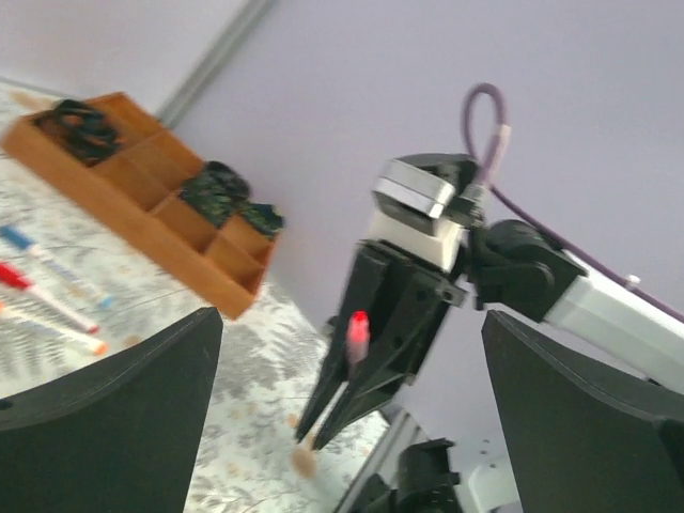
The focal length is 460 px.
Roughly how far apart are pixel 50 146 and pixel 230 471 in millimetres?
417

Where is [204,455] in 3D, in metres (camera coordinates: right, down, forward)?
(-0.137, 0.199, 0.459)

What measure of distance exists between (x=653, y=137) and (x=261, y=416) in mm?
679

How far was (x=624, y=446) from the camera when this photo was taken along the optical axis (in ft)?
0.229

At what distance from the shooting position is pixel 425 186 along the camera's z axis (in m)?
0.260

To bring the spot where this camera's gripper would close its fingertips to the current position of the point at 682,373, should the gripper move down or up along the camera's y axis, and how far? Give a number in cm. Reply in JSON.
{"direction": "down", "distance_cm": 8.1}

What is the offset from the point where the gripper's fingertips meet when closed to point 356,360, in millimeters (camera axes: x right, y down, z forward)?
(5, 45, 138)

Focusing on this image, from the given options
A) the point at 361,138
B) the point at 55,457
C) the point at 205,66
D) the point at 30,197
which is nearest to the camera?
the point at 55,457

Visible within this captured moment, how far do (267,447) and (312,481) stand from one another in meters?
0.072

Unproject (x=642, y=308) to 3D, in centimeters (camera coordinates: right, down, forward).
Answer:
(25.1, 4.3, 36.9)

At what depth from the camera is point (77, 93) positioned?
0.769m

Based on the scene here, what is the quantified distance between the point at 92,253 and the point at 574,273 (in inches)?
19.85

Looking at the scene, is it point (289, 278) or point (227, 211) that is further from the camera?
point (289, 278)

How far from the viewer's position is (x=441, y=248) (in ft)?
0.956

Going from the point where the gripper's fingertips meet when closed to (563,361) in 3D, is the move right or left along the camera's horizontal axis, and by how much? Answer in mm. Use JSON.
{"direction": "right", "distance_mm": 44}

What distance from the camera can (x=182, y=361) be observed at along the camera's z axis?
0.384 feet

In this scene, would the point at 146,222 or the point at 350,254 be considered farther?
the point at 350,254

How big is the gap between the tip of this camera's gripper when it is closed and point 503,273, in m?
0.232

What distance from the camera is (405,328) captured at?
11.16 inches

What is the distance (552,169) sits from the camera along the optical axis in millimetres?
713

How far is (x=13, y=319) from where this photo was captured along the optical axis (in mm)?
408

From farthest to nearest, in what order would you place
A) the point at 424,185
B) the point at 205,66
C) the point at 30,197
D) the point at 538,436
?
the point at 205,66, the point at 30,197, the point at 424,185, the point at 538,436

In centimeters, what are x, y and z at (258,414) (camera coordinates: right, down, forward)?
(-10.1, 19.0, 55.4)

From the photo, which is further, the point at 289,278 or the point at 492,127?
the point at 289,278

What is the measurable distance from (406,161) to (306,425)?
170mm

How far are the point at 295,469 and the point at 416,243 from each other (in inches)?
14.42

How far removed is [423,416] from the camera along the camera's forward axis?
2.715ft
